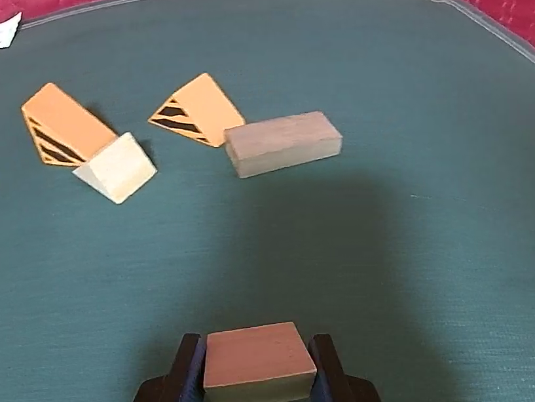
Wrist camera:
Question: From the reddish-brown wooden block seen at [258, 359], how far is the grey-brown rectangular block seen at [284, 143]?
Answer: 5.1 inches

